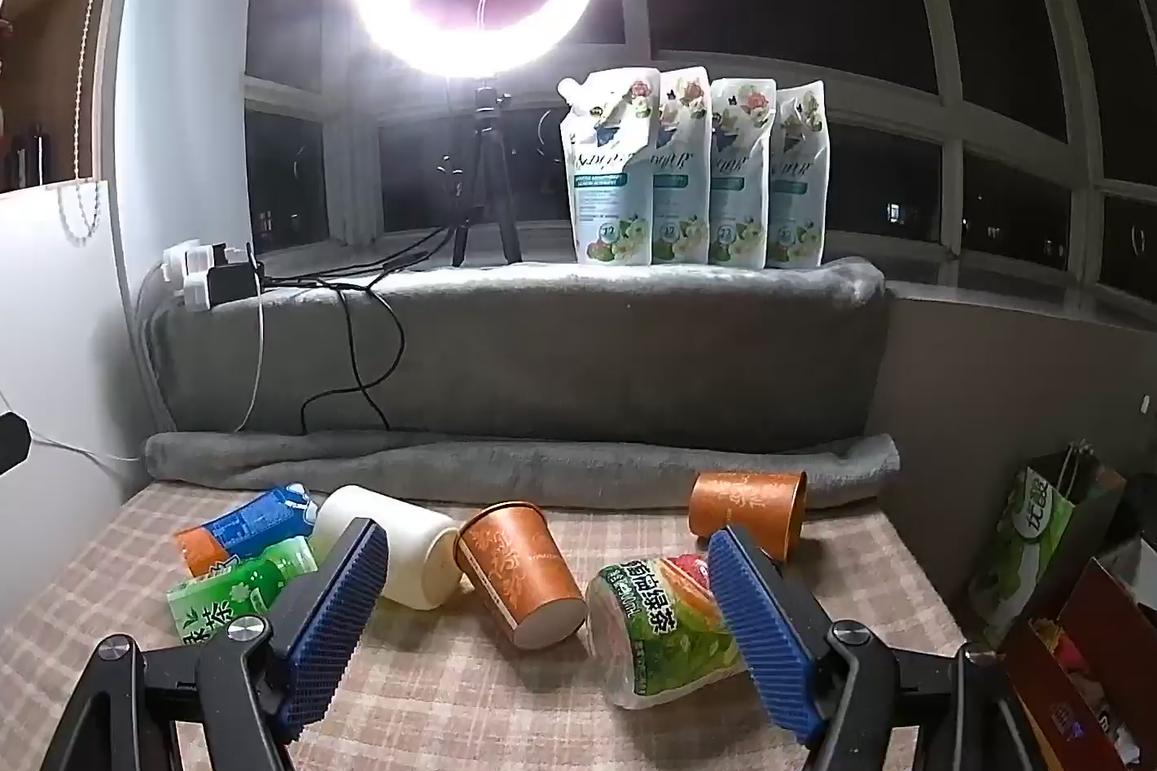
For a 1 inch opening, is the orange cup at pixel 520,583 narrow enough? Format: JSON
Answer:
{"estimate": false}
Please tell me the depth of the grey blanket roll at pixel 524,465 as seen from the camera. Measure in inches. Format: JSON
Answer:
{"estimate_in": 16.9}
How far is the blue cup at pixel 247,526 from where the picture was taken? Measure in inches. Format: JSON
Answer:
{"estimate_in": 12.5}
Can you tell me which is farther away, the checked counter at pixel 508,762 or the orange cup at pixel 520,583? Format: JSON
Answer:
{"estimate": "orange cup"}
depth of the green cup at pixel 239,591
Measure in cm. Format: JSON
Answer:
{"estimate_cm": 25.8}
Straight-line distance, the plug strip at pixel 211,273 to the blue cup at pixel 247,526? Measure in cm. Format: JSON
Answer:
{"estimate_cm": 30.3}
